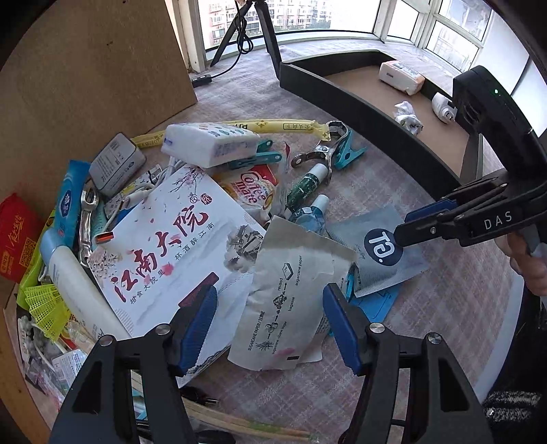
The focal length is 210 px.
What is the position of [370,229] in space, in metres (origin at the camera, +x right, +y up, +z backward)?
(0.091, 0.002, -0.174)

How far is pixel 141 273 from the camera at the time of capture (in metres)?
0.119

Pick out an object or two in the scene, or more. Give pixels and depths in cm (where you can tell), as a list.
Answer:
- crumpled paper sachet (287, 304): 11.3 cm
- brown board (85, 75)
- white booklet (171, 246): 12.7 cm

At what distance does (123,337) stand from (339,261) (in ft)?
0.520

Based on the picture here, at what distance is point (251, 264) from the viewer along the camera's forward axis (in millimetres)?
130

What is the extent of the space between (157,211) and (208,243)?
0.046 meters

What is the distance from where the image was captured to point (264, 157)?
0.650 ft

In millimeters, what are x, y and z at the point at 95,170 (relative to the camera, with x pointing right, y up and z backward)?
(-212, 75, -181)

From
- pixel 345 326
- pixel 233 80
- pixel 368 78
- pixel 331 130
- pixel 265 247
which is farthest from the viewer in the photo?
pixel 368 78

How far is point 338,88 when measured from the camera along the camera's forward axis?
0.205 meters

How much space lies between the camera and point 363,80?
305mm

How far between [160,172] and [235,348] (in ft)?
0.600

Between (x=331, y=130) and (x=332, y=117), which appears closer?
(x=331, y=130)

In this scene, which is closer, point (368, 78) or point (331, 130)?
point (331, 130)

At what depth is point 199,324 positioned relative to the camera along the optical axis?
0.085m

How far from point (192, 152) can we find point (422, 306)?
238 mm

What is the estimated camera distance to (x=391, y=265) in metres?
0.150

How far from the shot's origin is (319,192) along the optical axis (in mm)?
195
